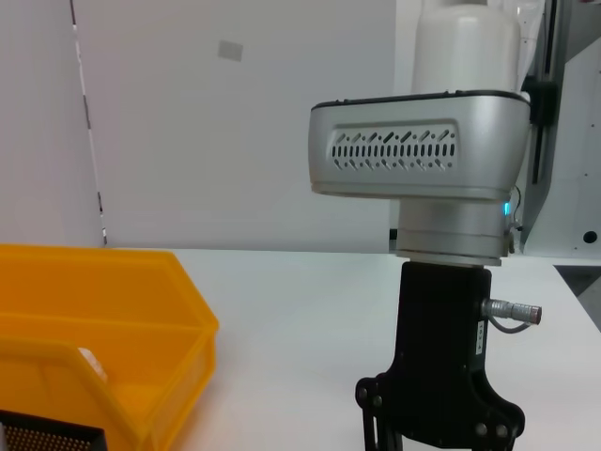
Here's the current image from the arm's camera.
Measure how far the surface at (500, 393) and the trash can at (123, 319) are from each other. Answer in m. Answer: 0.308 meters
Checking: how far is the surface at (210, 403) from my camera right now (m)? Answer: 0.461 meters
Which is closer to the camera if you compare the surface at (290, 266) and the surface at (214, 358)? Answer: the surface at (214, 358)
